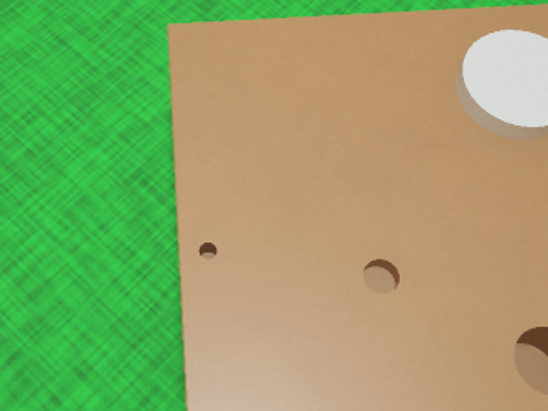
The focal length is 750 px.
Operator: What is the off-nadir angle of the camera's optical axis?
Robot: 26°
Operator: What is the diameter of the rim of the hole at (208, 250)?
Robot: 0.6cm
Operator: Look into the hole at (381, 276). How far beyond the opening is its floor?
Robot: 0.7cm
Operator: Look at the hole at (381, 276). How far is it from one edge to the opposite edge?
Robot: 1.2cm
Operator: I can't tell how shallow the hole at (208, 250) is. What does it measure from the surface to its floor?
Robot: 0.9cm
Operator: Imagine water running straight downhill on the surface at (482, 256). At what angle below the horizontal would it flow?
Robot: 0°
